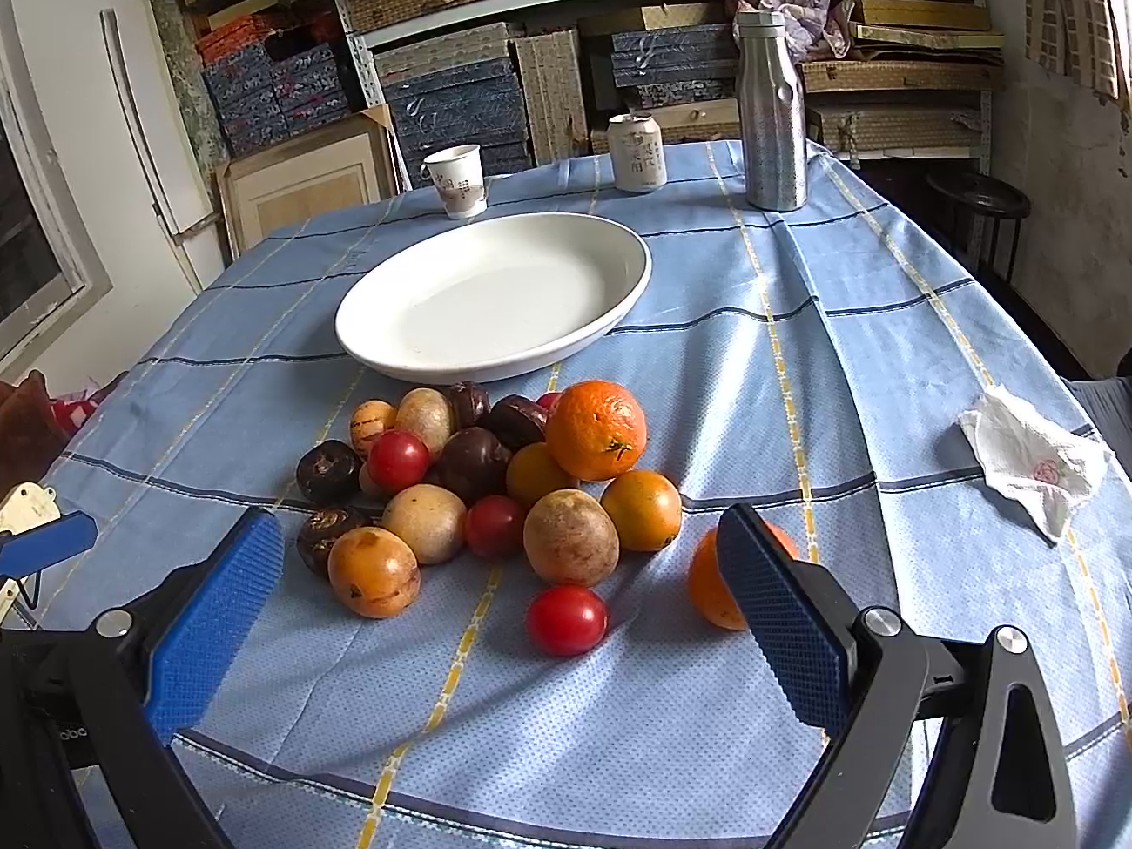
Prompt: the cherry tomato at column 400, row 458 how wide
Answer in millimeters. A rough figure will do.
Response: 31mm

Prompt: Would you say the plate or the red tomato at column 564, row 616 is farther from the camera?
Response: the plate

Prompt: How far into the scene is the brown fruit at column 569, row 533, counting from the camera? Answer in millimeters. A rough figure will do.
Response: 208mm

